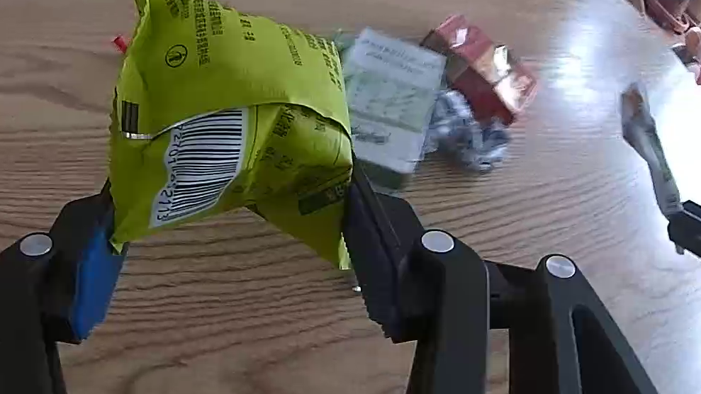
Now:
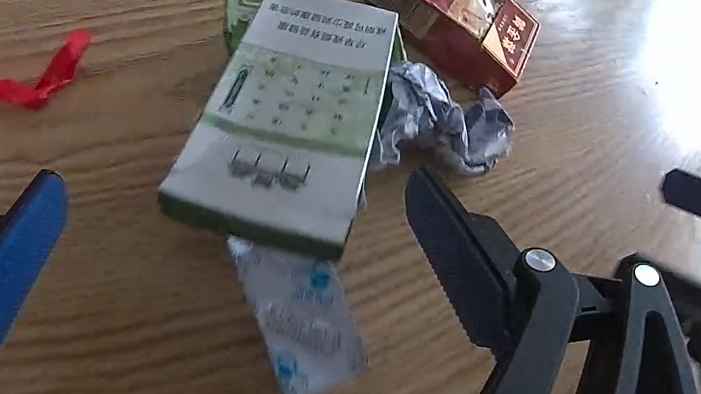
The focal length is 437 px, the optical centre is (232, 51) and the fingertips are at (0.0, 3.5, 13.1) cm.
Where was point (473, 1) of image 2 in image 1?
[492, 60]
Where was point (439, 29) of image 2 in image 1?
[468, 74]
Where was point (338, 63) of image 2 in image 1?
[406, 81]
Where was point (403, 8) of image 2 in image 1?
[447, 56]
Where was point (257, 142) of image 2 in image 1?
[357, 118]
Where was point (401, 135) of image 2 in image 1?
[438, 133]
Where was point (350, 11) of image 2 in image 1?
[414, 52]
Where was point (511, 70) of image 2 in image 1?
[513, 109]
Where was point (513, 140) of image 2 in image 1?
[512, 155]
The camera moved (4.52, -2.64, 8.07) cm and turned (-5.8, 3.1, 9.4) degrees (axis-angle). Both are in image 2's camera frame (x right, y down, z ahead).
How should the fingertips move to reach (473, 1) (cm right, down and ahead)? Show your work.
Match in image 1: (492, 60)
Lens distortion: large, but it has little effect on this depth
With the camera's turn undone = (492, 60) rotated by (5.8, -3.1, -9.4) degrees = (457, -24)
Parallax in y = -24 - 1 = -25 px
Pixels from centre = -24 - 51 = -75 px
Depth = (focal length · move down - pixels from centre · move ahead) / parallax = (437 · (-2.64) - (-75) · 8.07) / (-25) = (-1153.68 - (-605.25)) / (-25) = -548.43 / (-25) = 21.9 cm
Right of the camera ≈ 13.7 cm
Down from the camera ≈ -2.8 cm
From the fingertips = (right, down, depth) - fingertips = (13.7, -2.8, 21.9) - (0.0, 3.5, 13.1) = (13.7, -6.3, 8.8) cm
Is that point where the fingertips would close? no
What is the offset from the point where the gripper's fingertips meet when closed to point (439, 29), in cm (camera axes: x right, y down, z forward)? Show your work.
Match in image 1: (468, 74)
Lens distortion: large, but it has little effect on this depth
With the camera's turn undone = (468, 74) rotated by (5.8, -3.1, -9.4) degrees = (436, -6)
Parallax in y = -6 - 29 = -35 px
Pixels from centre = -6 - 51 = -57 px
Depth = (focal length · move down - pixels from centre · move ahead) / parallax = (437 · (-2.64) - (-57) · 8.07) / (-35) = (-1153.68 - (-459.99)) / (-35) = -693.69 / (-35) = 19.8 cm
Right of the camera ≈ 10.2 cm
Down from the camera ≈ -1.1 cm
From the fingertips = (right, down, depth) - fingertips = (10.2, -1.1, 19.8) - (0.0, 3.5, 13.1) = (10.2, -4.6, 6.7) cm
Is that point where the fingertips would close? no
